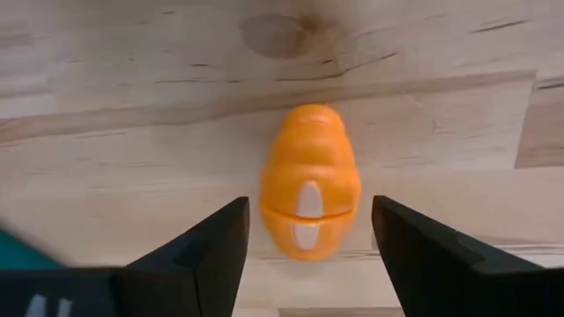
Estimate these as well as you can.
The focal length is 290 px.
Question: Find the offset of the orange toy located at (x=310, y=181) from the fingertip point, expressed in the gripper frame. Use cm. Answer in a sentence.
Answer: Seen from the gripper's frame, the fingertips reach the orange toy located at (x=310, y=181) by moving 0.2cm to the left, 1.2cm up and 0.1cm back.

